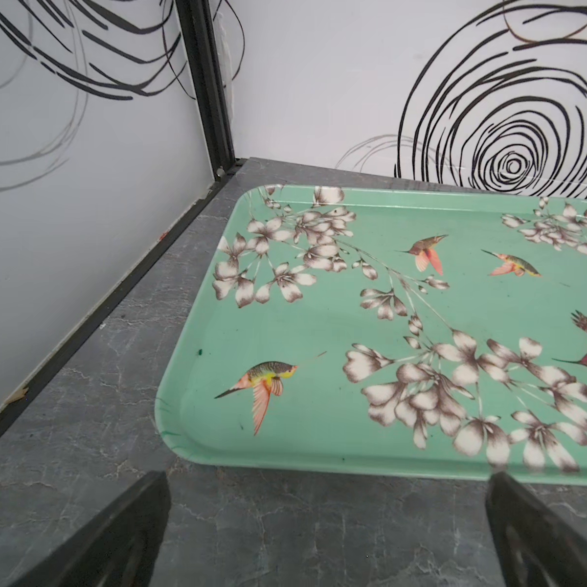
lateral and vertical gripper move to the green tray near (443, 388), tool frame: Right: 3 in and down: 3 in.
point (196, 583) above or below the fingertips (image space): Below.
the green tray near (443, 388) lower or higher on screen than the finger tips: Higher.
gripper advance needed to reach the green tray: 5 in.
